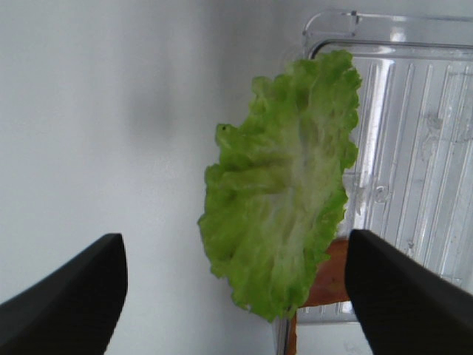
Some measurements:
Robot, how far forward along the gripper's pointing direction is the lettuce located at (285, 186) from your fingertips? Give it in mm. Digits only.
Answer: 32
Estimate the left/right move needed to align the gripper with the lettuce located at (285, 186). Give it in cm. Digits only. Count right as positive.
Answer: 2.1
